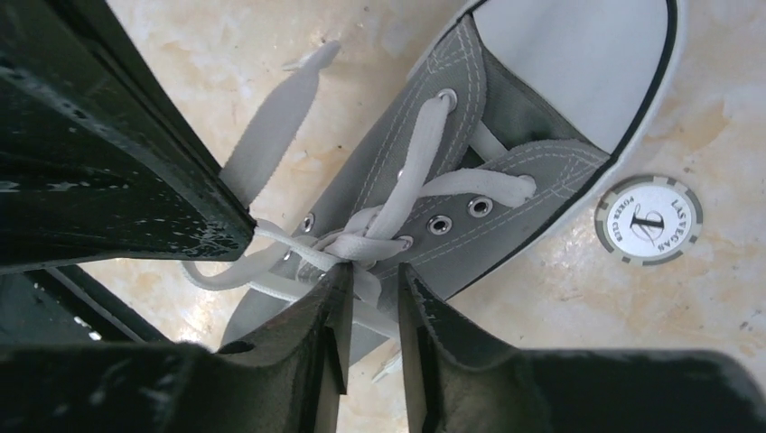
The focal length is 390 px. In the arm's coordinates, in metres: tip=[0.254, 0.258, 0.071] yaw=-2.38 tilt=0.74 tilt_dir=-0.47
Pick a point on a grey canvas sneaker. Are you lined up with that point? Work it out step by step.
Grey canvas sneaker: at (514, 121)
Where the gripper would land if lowered straight down: (372, 272)
Gap right in the image ≈ 0.048 m
Gap up in the image ≈ 0.056 m
Image right, in the arm's axes = (cos(yaw), sin(yaw)) = (cos(-2.38), sin(-2.38)) = (-0.724, -0.690)
Image up, in the arm's axes = (-sin(yaw), cos(yaw)) = (0.690, -0.724)
Move = gap right · image right + gap up · image up = 0.048 · (-0.724, -0.690) + 0.056 · (0.690, -0.724) = (0.004, -0.074) m
Goal = tip + move = (0.254, 0.258) + (0.004, -0.074) = (0.258, 0.184) m
Length of the move = √(0.004² + (-0.074)²) = 0.074 m
Lined up (within 0.02 m)? 0.074 ≥ 0.02, so no
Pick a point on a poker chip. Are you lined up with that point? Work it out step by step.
Poker chip: at (649, 209)
Where the gripper would land if lowered straight down: (372, 272)
Gap right in the image ≈ 0.108 m
Gap up in the image ≈ 0.022 m
Image right, in the arm's axes = (cos(yaw), sin(yaw)) = (cos(-2.38), sin(-2.38)) = (-0.724, -0.690)
Image up, in the arm's axes = (-sin(yaw), cos(yaw)) = (0.690, -0.724)
Move = gap right · image right + gap up · image up = 0.108 · (-0.724, -0.690) + 0.022 · (0.690, -0.724) = (-0.063, -0.090) m
Goal = tip + move = (0.254, 0.258) + (-0.063, -0.090) = (0.191, 0.168) m
Length of the move = √((-0.063)² + (-0.090)²) = 0.110 m
Lined up (within 0.02 m)? 0.110 ≥ 0.02, so no
